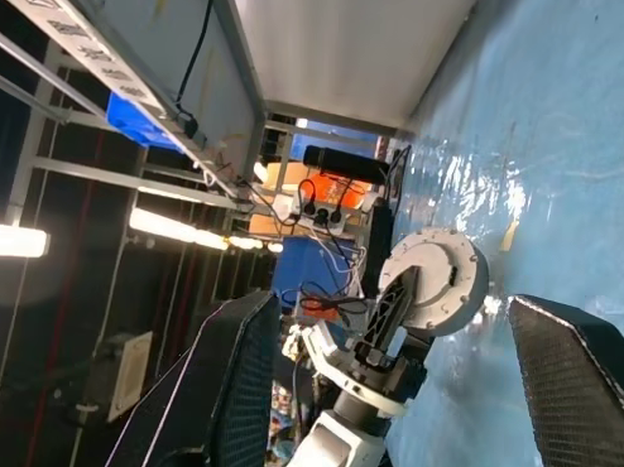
Prompt: Camera-to-point at column 312, row 437 range? (Unit: metres) Leave out the unit.
Response: 0.386

Prompt: How far does the point at column 268, row 332 sit from the point at column 577, row 422? (Unit: metres) Leave out the unit.
Response: 0.053

Prompt: which is deeper the point at column 450, row 75 or the point at column 252, row 424
Response: point at column 450, row 75

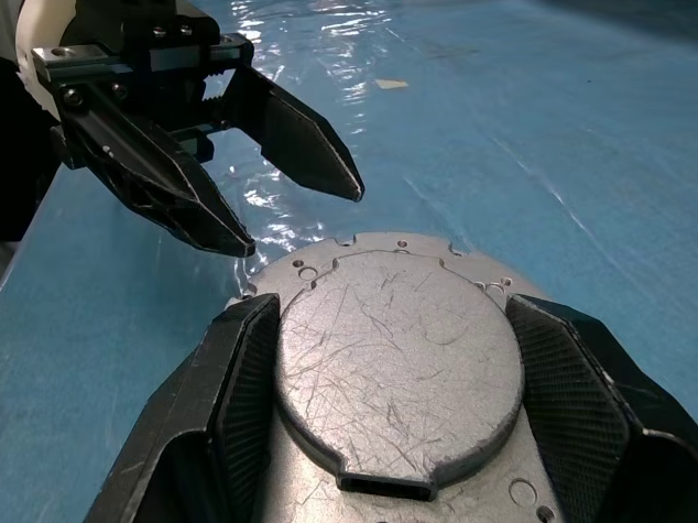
Prompt: Camera-to-point at column 91, row 319 range? (Unit: metres) Leave out the unit.
Response: 0.209

Prompt: How far does the point at column 612, row 115 sit from the point at column 290, row 449? (Unit: metres) Leave out the unit.
Response: 0.348

Prompt: which is deeper the point at column 135, row 376 or the point at column 290, row 449
Response: point at column 135, row 376

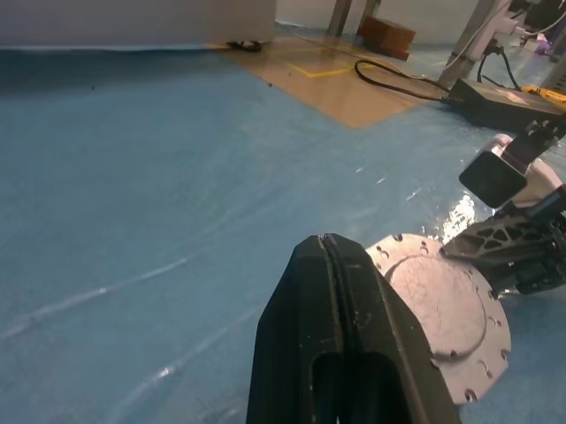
Prompt: Camera-to-point at column 521, row 401 range? (Unit: metres) Leave out the unit.
Response: 0.205

Prompt: How far does the point at column 220, row 244 sit from the point at column 415, row 119? (Unit: metres) Leave out the unit.
Response: 0.435

Prompt: which is deeper the point at column 416, row 295 or the point at column 30, row 243
Response: point at column 30, row 243

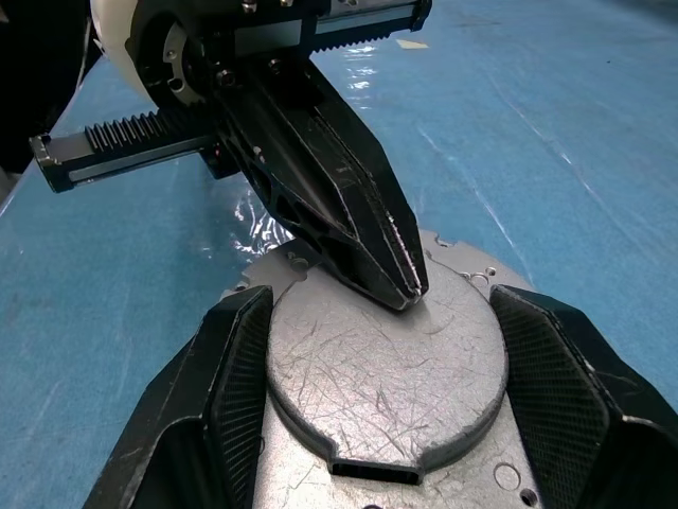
Prompt: Camera-to-point at column 228, row 250 range? (Unit: metres) Leave out the unit.
Response: 0.184

Prompt: How far does the point at column 498, row 73 sit from the point at column 405, row 396? (Unit: metres) Leave out the unit.
Response: 0.303

Prompt: which is deeper the point at column 211, row 453 or the point at column 418, row 253
Response: point at column 418, row 253

